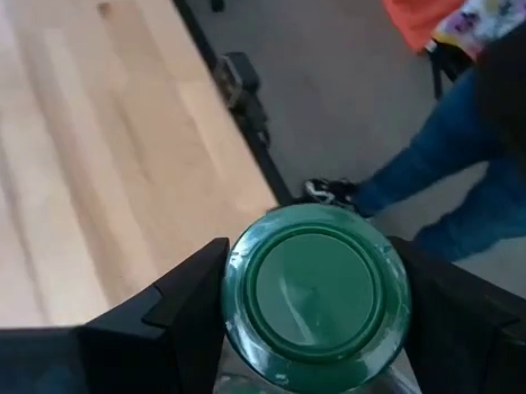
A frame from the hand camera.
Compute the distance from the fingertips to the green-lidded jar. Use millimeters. The green-lidded jar is 28mm away.
